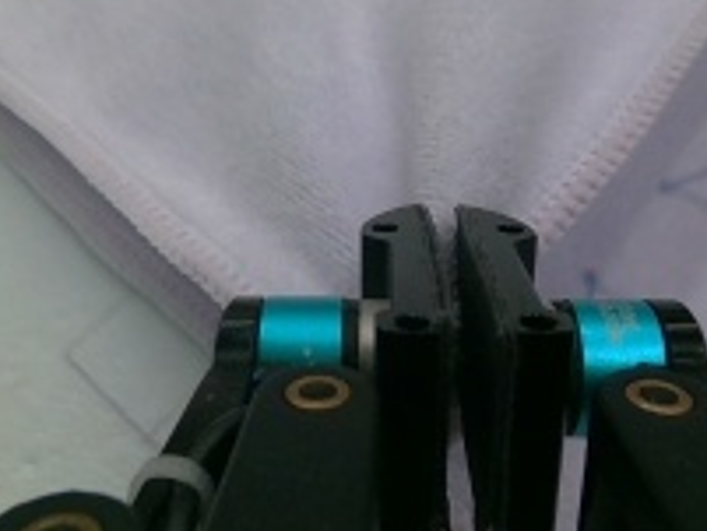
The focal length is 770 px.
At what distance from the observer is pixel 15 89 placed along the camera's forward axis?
0.560ft

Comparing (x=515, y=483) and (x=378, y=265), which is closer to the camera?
(x=515, y=483)

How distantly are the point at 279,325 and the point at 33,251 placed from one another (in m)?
0.09

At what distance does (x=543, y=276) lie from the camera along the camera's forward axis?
0.14 metres

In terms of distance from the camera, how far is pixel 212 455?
73mm

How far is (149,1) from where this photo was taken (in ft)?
0.61

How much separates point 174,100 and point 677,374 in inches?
5.07

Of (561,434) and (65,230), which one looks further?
(65,230)

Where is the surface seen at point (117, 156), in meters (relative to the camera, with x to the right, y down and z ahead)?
(-0.050, -0.023, 0.162)

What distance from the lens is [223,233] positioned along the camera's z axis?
14.5 centimetres

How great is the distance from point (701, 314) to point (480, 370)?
72 mm

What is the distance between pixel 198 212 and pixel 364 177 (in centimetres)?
3.3

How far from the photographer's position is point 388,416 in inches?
3.28

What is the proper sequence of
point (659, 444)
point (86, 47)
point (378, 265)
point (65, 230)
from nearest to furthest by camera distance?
point (659, 444)
point (378, 265)
point (65, 230)
point (86, 47)

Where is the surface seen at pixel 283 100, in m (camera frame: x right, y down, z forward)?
(-0.015, -0.036, 0.165)

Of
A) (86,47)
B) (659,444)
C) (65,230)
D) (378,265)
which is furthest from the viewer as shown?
(86,47)

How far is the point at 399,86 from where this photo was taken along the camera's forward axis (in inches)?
6.52

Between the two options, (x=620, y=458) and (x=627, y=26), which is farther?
(x=627, y=26)

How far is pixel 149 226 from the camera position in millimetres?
141

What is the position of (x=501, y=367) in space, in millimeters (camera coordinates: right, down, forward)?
(15, 11, 80)

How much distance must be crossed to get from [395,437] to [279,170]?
85 millimetres

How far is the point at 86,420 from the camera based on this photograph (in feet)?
0.45

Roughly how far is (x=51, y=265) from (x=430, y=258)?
89mm
